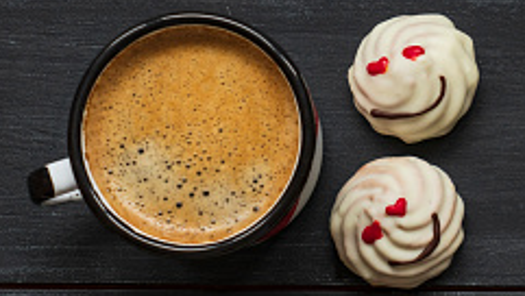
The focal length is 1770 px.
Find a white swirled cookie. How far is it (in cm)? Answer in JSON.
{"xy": [397, 223], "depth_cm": 65.9}
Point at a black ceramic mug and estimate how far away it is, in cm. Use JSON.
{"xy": [190, 138], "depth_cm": 63.3}
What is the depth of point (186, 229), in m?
0.63
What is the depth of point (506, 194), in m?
0.69
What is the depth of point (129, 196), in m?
0.63
